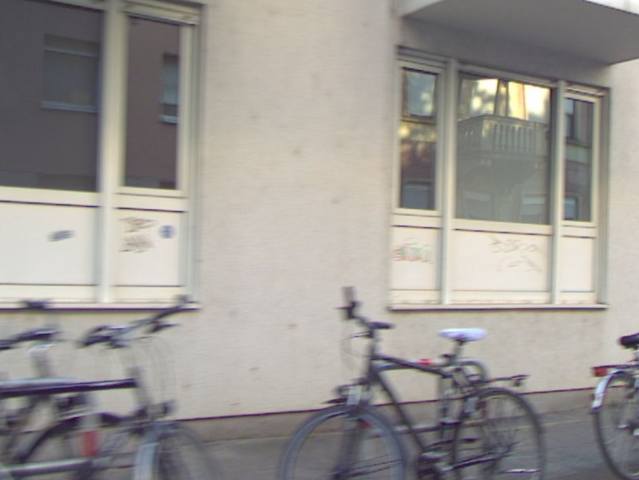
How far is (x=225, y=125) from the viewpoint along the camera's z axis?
610 centimetres

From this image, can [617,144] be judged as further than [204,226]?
Yes

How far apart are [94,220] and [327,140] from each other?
1975 mm

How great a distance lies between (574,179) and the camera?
8.82m

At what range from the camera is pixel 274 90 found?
6327mm

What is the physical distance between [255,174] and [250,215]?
0.30m

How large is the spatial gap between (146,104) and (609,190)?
486 cm

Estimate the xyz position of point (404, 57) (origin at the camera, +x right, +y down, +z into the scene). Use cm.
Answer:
(72, -150, 721)

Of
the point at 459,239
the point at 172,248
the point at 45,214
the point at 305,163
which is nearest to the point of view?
the point at 45,214

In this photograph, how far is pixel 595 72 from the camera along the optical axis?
843 cm

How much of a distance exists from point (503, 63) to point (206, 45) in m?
3.11

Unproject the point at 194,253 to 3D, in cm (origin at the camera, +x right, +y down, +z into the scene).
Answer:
(-91, 9, 600)

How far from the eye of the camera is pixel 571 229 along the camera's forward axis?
27.7ft

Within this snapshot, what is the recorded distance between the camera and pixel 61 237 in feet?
18.2

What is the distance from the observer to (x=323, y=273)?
21.7 ft

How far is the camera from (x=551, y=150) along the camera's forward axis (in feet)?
26.7

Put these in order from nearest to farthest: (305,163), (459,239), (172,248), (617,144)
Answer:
1. (172,248)
2. (305,163)
3. (459,239)
4. (617,144)

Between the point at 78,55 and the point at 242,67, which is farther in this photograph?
the point at 242,67

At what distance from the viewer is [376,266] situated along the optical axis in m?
6.91

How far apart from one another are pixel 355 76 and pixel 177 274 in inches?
84.4

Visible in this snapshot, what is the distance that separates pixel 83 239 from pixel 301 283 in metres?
1.73

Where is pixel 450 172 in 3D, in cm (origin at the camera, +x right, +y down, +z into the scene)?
(117, -58, 760)
